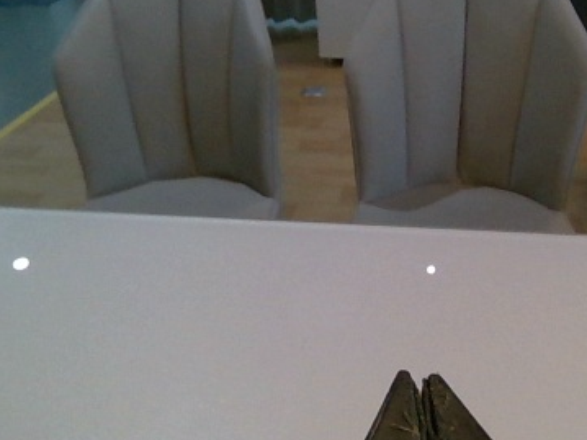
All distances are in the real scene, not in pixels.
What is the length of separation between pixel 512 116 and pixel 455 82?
12.6 cm

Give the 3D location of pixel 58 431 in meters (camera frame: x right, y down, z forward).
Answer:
(-0.195, 0.177, 0.558)

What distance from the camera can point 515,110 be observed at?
1190 millimetres

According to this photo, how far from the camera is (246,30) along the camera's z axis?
1241 millimetres

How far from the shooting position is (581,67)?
1076 millimetres

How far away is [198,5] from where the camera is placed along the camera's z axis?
127.2 cm

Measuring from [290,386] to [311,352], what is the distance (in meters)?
0.048

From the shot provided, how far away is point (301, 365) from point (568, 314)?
0.900 feet

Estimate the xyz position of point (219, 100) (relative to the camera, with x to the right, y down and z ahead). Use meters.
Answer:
(-0.144, -0.238, 1.341)

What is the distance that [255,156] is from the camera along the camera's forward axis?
136.6 centimetres

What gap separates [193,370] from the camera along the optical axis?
1.994ft

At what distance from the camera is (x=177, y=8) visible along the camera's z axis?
1.289 metres

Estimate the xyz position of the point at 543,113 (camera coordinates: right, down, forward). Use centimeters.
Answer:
(45.3, -19.3, 114.7)

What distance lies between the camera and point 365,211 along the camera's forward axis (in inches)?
52.92

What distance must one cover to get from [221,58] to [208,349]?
797mm

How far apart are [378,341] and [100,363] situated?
0.263m

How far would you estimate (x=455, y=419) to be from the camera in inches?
3.32
